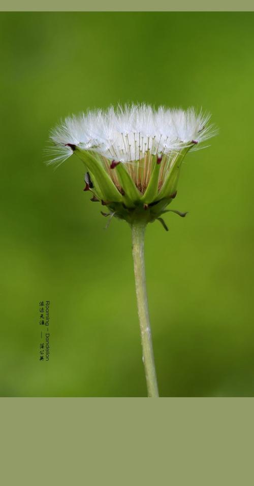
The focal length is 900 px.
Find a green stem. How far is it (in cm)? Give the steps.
Pixel: (143, 307)
Edges: (135, 222), (152, 397)
Size in the image = √((152 − 135)² + (397 − 222)²) = 176 px
Real size ≈ 3.4 cm
Distance = focal length × real size ÷ size in the image = 900 × 3.4 ÷ 176 = 17.4 cm
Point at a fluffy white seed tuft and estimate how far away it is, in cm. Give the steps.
Pixel: (131, 133)
Edges: (51, 137), (212, 127)
Size in the image = √((212 − 51)² + (137 − 127)²) = 161 px
Real size ≈ 3.3 cm
Distance = focal length × real size ÷ size in the image = 900 × 3.3 ÷ 161 = 18.4 cm
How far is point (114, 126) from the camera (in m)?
0.18
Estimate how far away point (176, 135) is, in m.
0.18
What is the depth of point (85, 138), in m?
0.18
